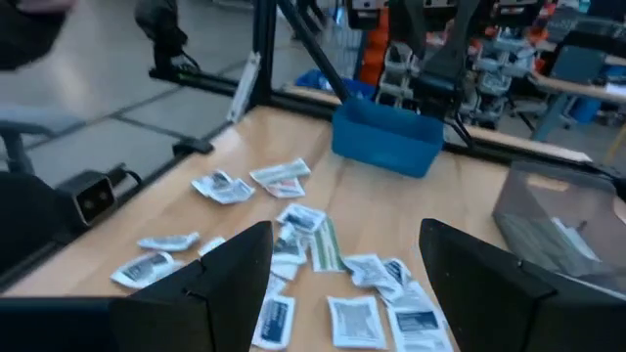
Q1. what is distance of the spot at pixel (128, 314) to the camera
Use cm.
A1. 3.8 cm

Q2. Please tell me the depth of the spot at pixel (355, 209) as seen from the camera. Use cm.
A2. 43.5 cm

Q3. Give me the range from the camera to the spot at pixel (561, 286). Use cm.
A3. 6.1 cm

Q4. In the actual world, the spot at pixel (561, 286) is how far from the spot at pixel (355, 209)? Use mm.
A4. 374 mm

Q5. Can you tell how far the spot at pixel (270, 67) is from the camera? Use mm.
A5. 653 mm

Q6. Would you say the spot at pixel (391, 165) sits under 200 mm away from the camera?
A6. no

